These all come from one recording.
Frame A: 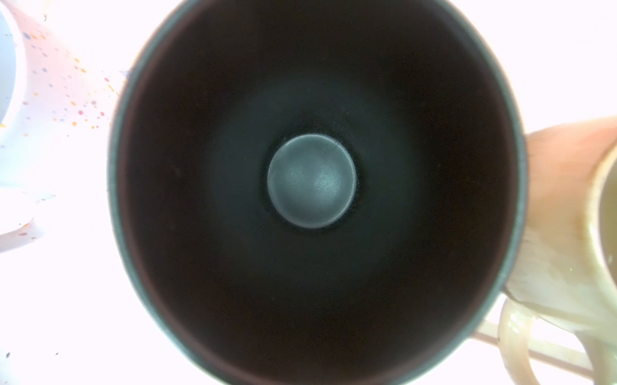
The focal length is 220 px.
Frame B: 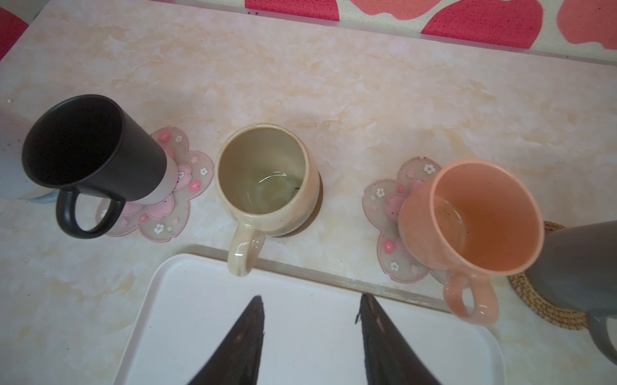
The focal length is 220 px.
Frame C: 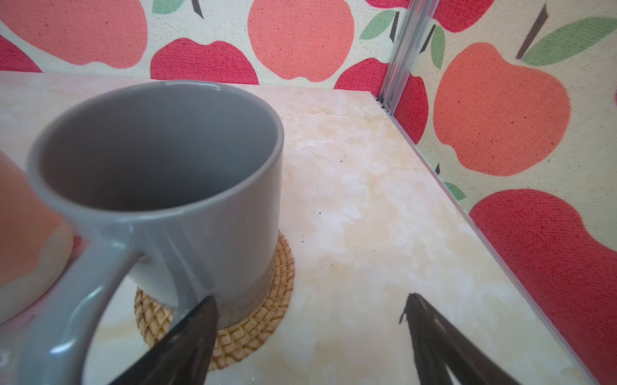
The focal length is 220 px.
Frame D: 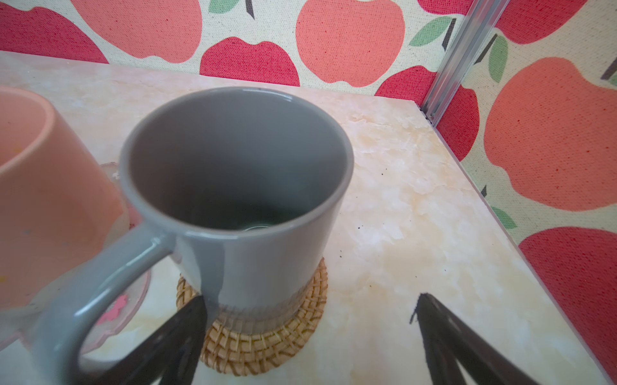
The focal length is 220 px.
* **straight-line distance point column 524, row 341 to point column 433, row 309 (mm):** 155
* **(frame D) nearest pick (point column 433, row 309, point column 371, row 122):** point column 433, row 309
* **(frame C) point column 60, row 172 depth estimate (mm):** 67
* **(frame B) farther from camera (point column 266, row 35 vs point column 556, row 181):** point column 266, row 35
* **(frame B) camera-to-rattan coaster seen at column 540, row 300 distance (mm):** 236
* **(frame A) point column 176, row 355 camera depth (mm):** 172
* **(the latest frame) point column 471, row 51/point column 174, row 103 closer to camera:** point column 174, row 103
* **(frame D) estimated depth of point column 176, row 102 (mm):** 85
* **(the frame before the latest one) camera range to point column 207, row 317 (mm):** 85
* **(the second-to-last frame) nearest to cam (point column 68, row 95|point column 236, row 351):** point column 236, row 351
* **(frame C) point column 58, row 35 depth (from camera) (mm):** 321
